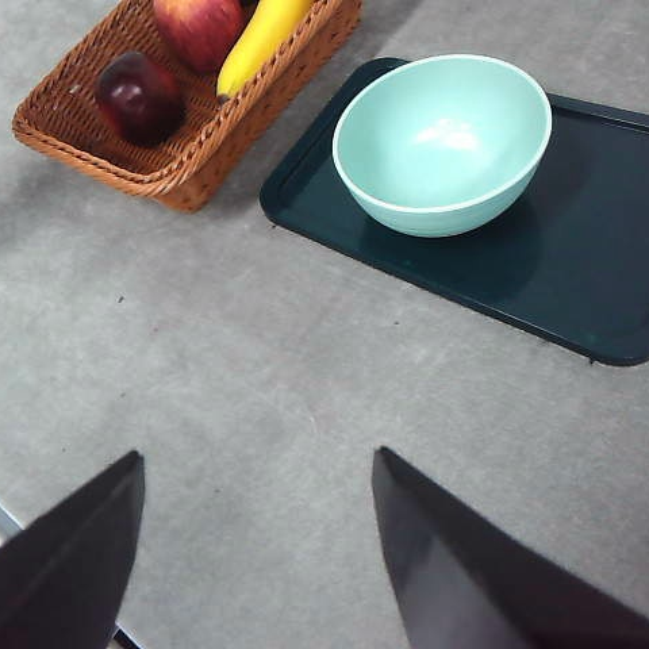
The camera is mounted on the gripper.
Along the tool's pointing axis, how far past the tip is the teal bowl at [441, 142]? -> 32 centimetres.
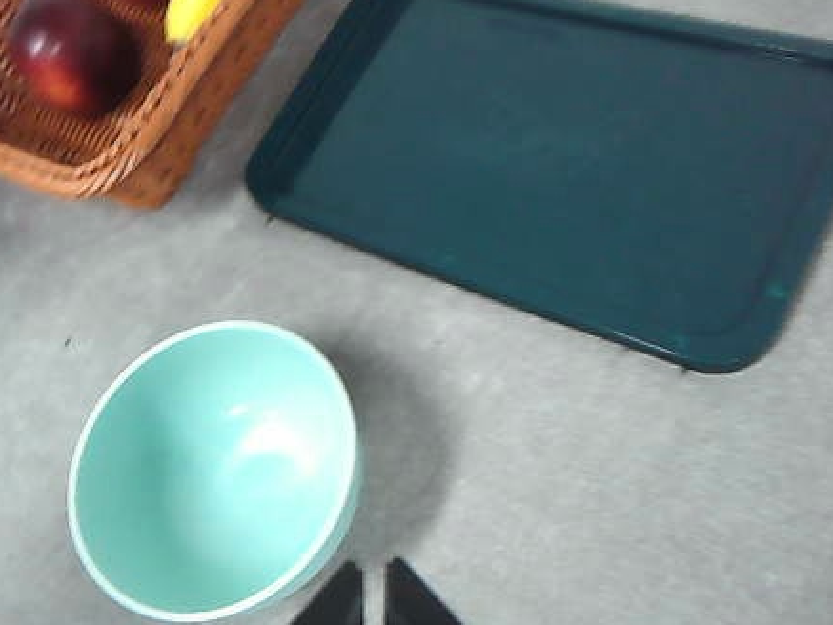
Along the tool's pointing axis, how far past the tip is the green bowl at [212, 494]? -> 23 centimetres.
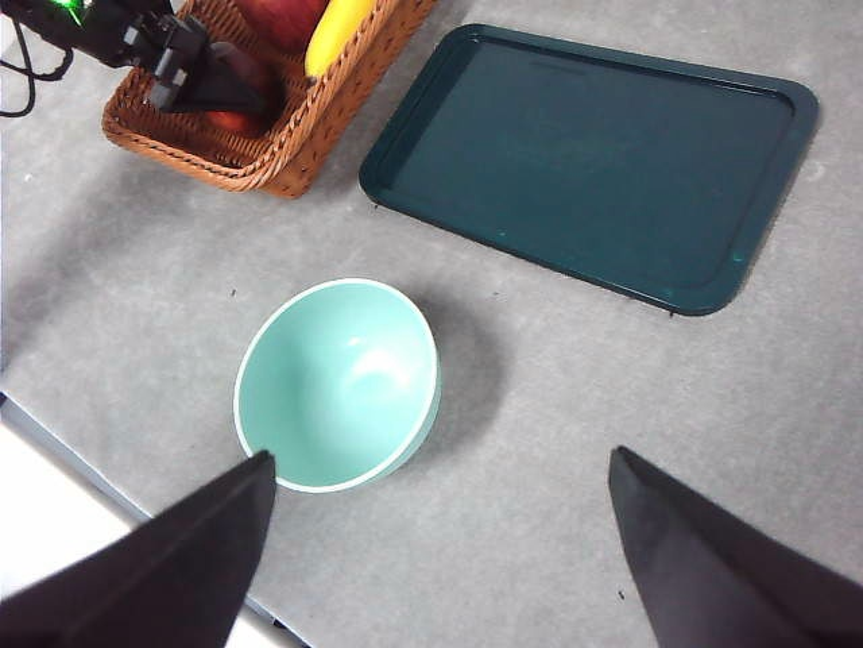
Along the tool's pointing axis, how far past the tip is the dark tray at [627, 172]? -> 29 centimetres.
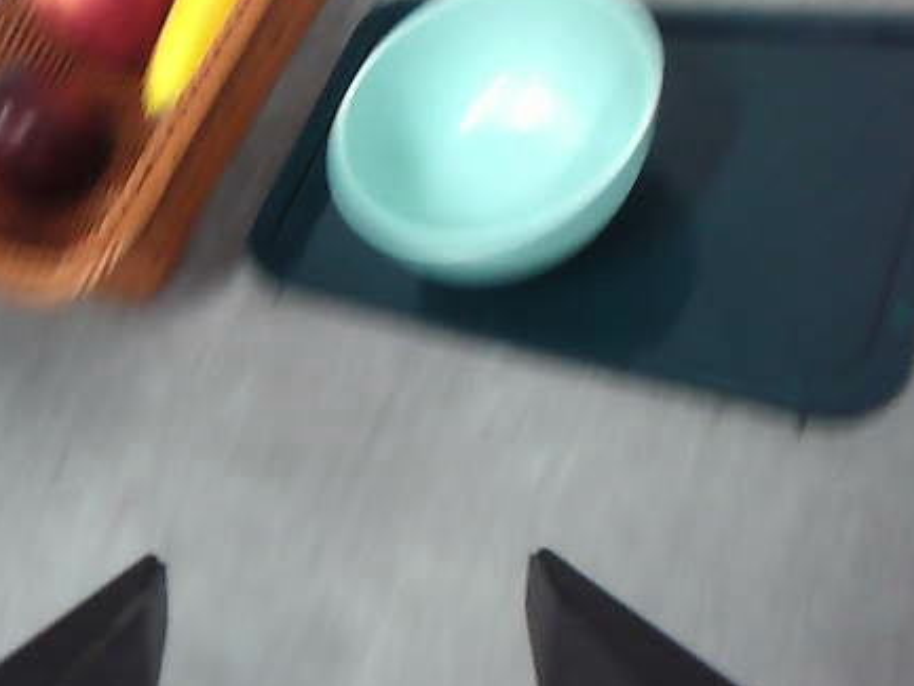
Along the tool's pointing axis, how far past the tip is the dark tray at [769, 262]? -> 22 centimetres.
